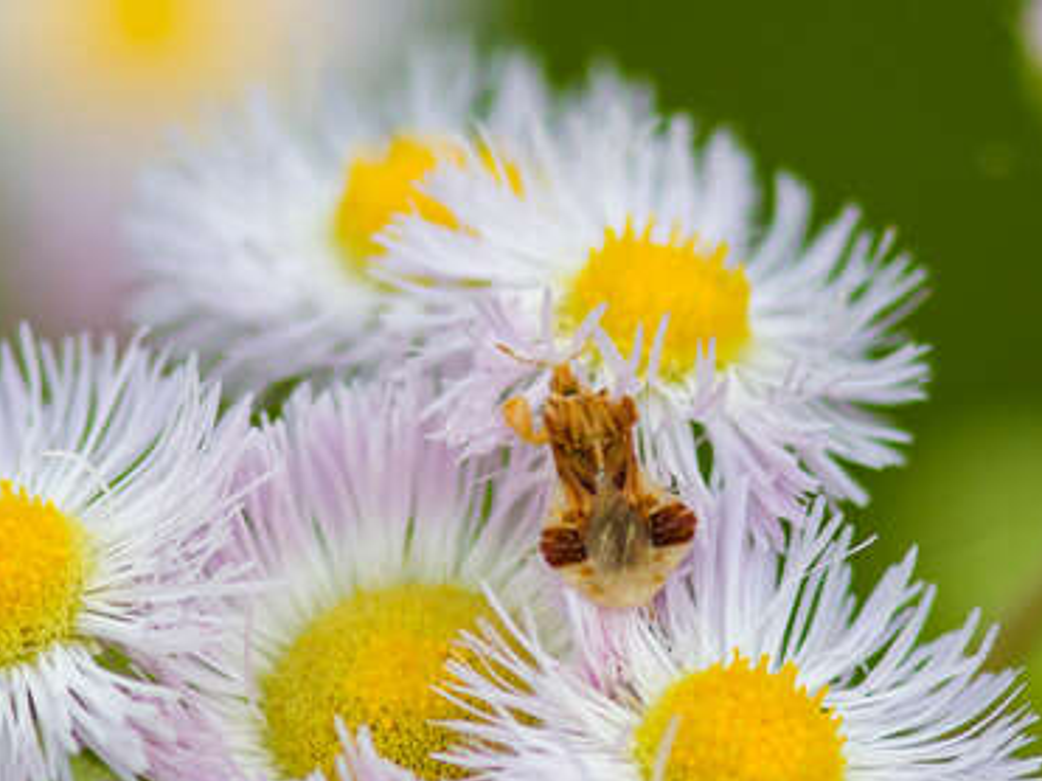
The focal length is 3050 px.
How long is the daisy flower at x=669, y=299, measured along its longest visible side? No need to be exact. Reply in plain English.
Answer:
The object referred to as the daisy flower at x=669, y=299 is roughly 20 millimeters long.
